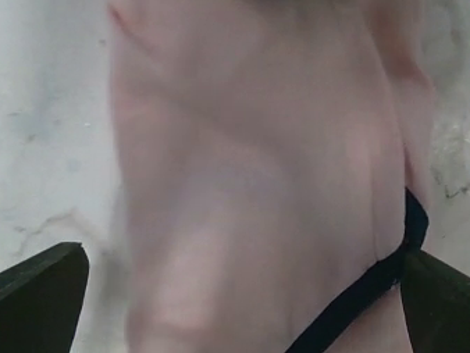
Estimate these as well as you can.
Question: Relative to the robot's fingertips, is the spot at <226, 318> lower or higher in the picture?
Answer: lower

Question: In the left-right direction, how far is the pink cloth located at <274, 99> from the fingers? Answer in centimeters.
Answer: right by 1.0 cm

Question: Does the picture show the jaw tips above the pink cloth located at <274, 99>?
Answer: no

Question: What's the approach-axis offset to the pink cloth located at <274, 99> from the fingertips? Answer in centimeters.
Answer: 3.7 cm

